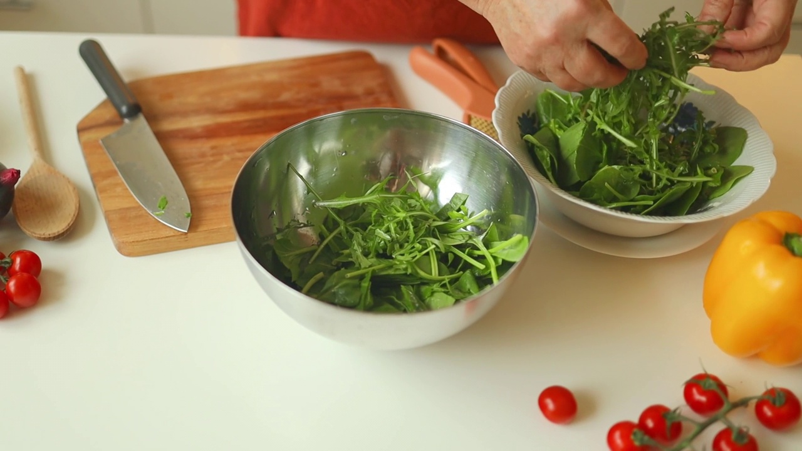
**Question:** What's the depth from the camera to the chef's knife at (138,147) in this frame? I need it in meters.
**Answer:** 0.908 m

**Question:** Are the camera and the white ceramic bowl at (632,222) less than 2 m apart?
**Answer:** Yep

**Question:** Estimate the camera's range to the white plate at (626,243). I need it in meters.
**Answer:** 0.831 m

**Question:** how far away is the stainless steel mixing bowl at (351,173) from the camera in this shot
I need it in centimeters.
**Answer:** 85.7 cm

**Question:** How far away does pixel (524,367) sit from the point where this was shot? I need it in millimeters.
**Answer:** 755 mm

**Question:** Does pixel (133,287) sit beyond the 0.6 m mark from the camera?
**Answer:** Yep

